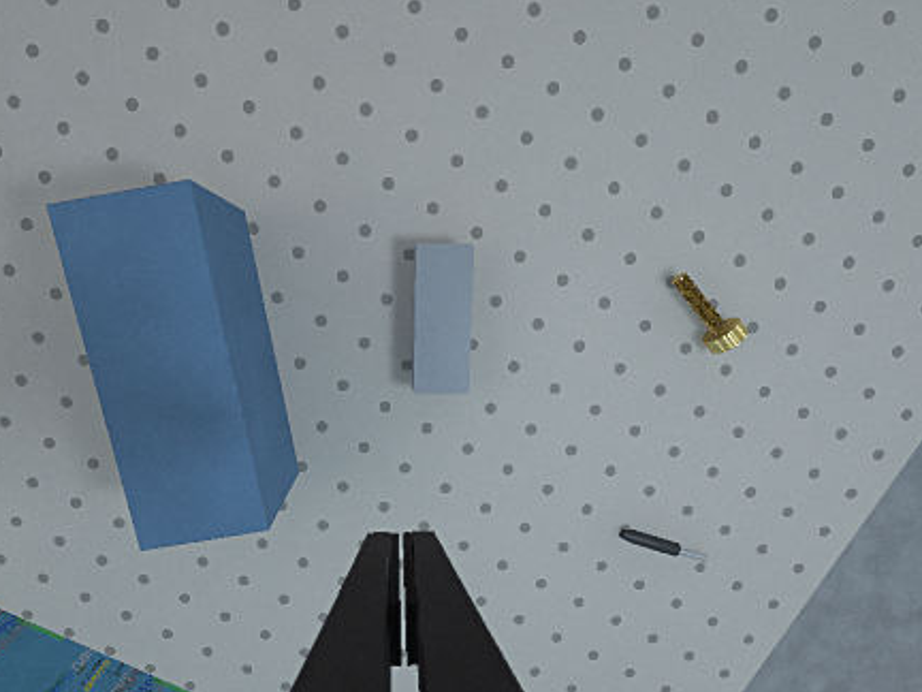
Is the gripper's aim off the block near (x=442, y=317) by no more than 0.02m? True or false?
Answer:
False.
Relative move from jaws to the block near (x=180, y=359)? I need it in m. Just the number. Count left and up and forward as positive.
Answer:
(0.083, 0.032, 0.096)
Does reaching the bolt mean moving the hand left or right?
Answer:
right
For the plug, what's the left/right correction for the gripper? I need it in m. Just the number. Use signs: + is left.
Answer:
-0.143
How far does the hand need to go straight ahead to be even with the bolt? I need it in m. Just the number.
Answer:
0.162
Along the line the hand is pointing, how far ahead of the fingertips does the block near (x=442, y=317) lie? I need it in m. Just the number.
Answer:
0.151
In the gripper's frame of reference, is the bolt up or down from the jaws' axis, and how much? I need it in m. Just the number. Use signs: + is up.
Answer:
0.039
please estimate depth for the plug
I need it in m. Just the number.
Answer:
0.304
